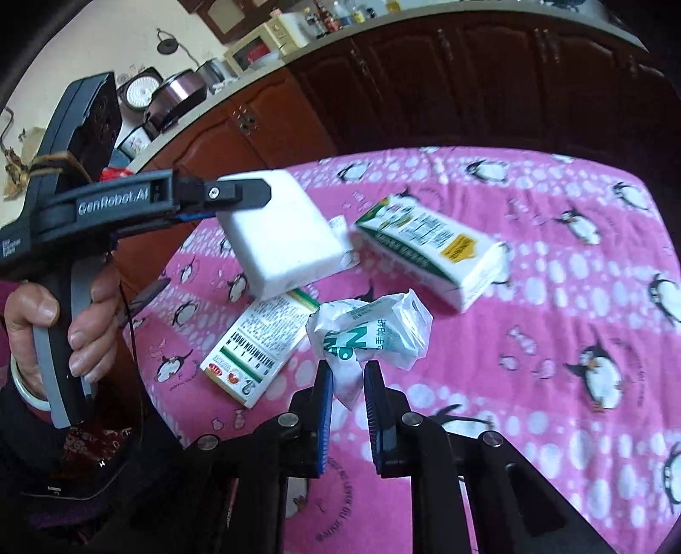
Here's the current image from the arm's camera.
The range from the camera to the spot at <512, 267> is 17.9 centimetres.
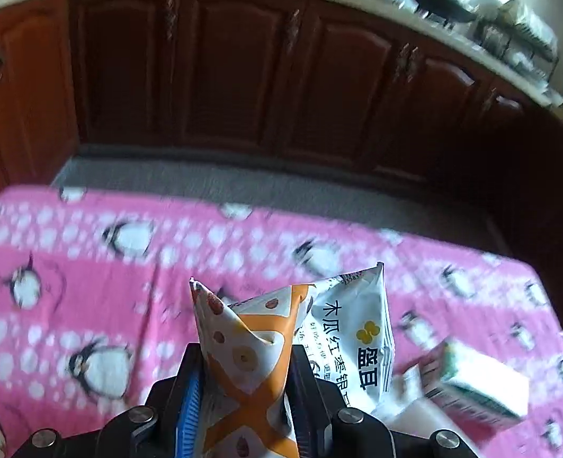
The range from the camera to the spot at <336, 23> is 94.5 centimetres.
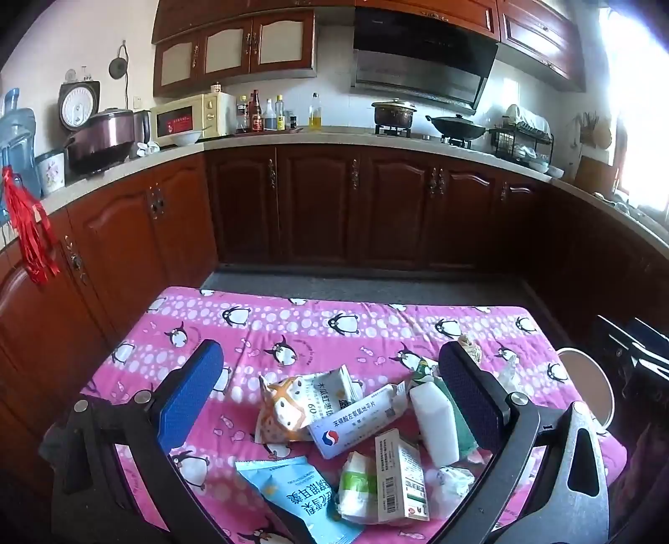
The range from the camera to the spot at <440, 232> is 133.0 centimetres.
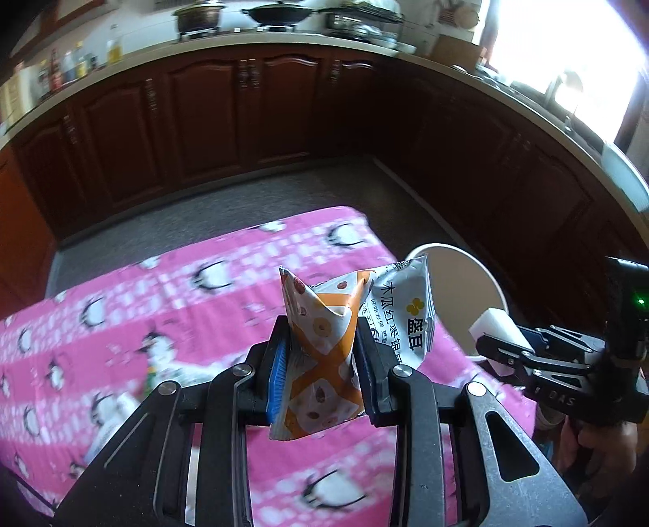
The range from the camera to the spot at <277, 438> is 9.9 centimetres.
